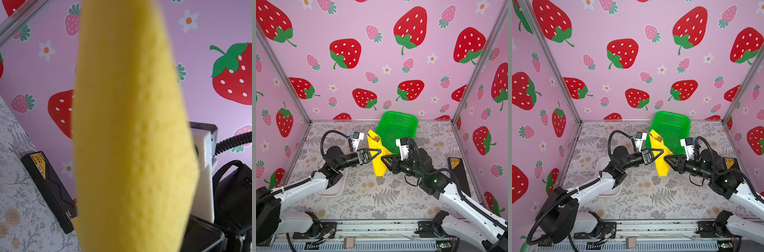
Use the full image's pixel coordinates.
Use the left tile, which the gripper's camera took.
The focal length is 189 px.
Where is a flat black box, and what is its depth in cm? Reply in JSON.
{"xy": [49, 183], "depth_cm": 56.6}
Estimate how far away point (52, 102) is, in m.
0.686
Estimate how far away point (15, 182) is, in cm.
48.4
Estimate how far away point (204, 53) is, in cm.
59.9
